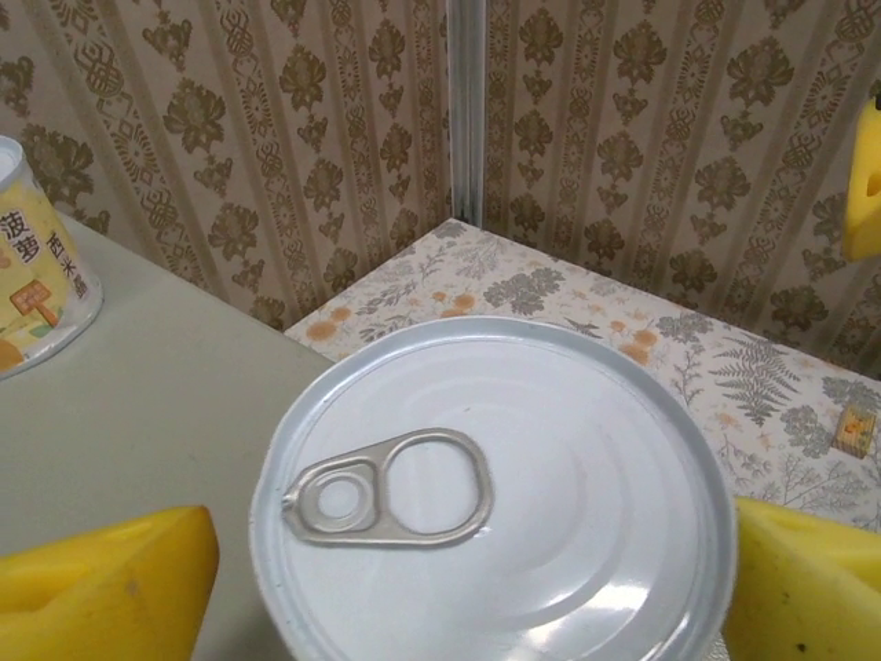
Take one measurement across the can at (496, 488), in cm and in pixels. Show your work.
Physical size ≈ 7.6 cm
Edges: (256, 488), (726, 488)
Size in the image = 726 − 256 = 470 px
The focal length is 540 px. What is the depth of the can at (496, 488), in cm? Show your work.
Depth = focal length × physical size / size in the image = 540 × 7.6 / 470 = 8.7 cm
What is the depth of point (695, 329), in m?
0.712
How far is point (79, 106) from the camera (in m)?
0.460
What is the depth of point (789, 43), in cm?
56.1
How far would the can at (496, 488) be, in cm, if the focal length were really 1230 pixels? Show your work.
Depth = focal length × physical size / size in the image = 1230 × 7.6 / 470 = 19.9 cm
